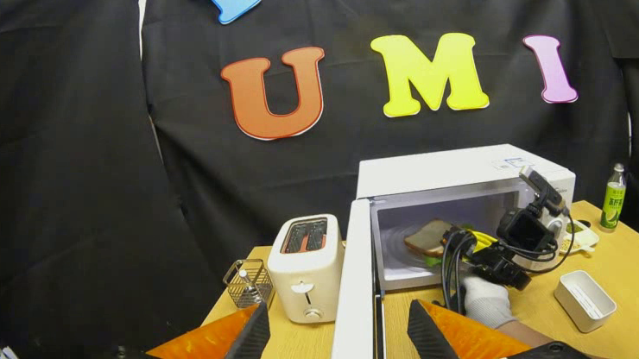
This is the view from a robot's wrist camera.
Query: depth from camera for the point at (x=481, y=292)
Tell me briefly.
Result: From the lens, the point at (x=481, y=292) is about 27.1 centimeters away.
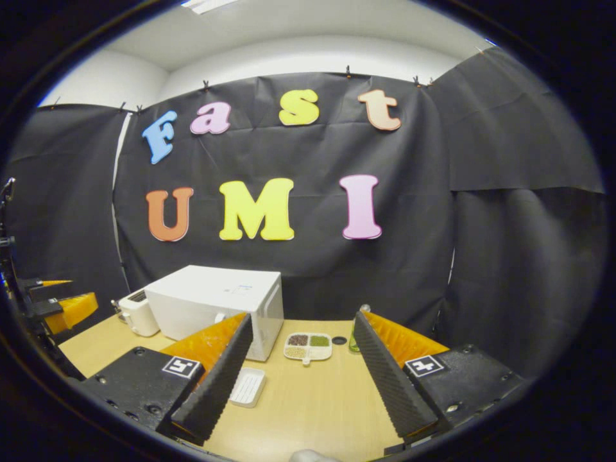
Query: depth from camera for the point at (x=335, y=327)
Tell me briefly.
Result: From the lens, the point at (x=335, y=327) is about 74.1 centimeters away.
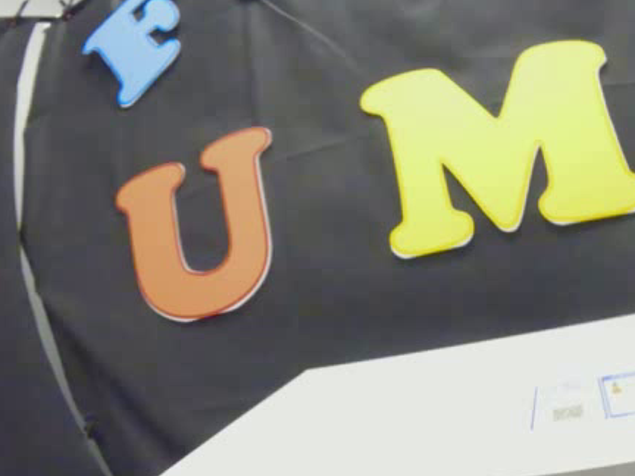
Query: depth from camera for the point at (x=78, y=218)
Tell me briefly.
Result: From the lens, the point at (x=78, y=218) is about 95.3 centimeters away.
